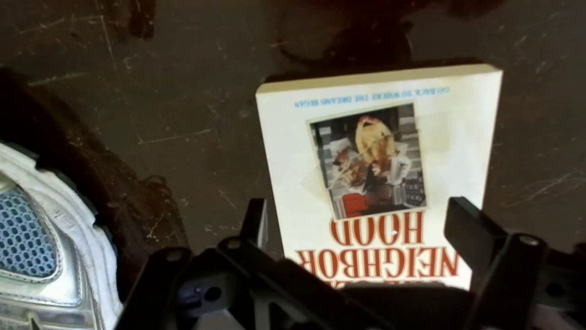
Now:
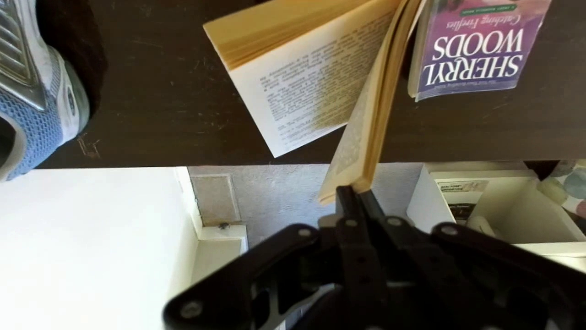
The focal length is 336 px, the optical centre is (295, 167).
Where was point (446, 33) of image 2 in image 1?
out of view
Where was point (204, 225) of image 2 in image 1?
out of view
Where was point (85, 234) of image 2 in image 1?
out of view
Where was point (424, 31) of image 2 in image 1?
out of view
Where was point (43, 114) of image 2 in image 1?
out of view
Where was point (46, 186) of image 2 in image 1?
out of view
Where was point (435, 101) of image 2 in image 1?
out of view
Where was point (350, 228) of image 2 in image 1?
on the gripper
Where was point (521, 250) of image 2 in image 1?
on the gripper
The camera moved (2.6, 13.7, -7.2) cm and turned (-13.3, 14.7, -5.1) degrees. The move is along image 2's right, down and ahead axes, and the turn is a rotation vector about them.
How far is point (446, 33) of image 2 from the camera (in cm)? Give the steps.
Match in image 1: out of view, so can't triangulate
Depth ≈ 27.4 cm
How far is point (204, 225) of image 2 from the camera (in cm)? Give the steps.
Match in image 1: out of view, so can't triangulate
Depth ≈ 168.0 cm
